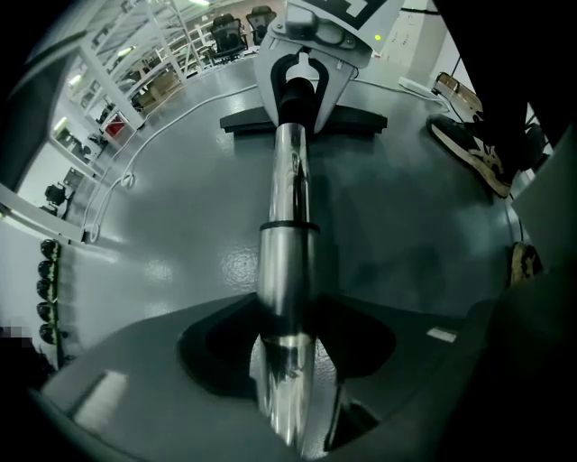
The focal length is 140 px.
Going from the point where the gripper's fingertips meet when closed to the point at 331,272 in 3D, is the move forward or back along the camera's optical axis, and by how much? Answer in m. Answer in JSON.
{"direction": "forward", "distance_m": 0.025}

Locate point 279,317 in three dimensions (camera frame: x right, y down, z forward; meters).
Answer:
(-0.005, 0.061, 0.082)

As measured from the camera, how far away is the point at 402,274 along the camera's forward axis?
12.4 centimetres

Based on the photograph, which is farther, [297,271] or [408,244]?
[408,244]

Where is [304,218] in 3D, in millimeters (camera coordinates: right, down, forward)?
(12, -7, 97)

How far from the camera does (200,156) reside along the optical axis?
0.665 ft

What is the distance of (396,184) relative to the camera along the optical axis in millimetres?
156

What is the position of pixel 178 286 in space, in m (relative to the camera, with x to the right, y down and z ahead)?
(-0.140, 0.076, 0.139)

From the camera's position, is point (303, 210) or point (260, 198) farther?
point (260, 198)

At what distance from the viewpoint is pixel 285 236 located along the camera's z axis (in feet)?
0.299

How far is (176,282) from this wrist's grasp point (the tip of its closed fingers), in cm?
15.6

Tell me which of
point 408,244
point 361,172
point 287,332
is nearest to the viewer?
point 287,332

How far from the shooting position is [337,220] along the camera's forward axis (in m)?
0.150

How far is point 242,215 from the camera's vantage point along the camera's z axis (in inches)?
6.26

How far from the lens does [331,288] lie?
0.425 feet

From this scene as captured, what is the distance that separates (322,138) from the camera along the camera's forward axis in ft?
0.628

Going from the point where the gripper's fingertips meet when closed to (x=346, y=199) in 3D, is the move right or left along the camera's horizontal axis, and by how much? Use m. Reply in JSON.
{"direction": "right", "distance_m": 0.065}

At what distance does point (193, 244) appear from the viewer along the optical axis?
0.506ft

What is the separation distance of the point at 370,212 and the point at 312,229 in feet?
0.325

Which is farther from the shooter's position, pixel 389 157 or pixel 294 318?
pixel 389 157

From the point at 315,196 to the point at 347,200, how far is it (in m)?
0.039

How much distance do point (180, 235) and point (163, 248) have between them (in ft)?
0.128

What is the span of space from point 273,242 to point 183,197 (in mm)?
187

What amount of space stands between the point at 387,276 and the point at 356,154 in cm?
17.2

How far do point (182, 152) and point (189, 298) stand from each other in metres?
0.271

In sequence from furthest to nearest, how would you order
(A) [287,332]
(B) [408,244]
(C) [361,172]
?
1. (C) [361,172]
2. (B) [408,244]
3. (A) [287,332]

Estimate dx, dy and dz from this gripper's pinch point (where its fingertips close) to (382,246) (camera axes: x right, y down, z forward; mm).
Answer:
(101, -32, 25)
